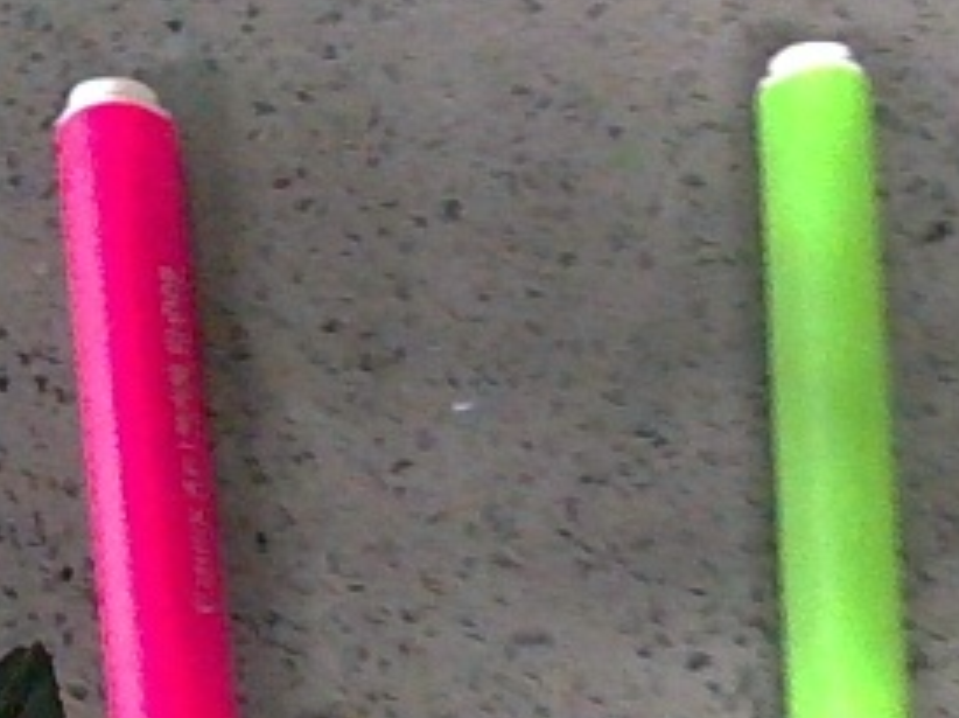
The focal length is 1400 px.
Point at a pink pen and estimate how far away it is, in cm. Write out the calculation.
Position in the image: (152, 485)
Endpoints: (100, 609), (222, 597)
Apparent span = sqrt((222 - 100)**2 + (609 - 597)**2) = 123 px
True span ~ 1.5 cm
Distance from the camera = focal length * true span / apparent span = 1400 * 1.5 / 123 = 17.1 cm
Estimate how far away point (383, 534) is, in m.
0.186
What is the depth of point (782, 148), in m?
0.189
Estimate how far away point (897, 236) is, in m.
0.198
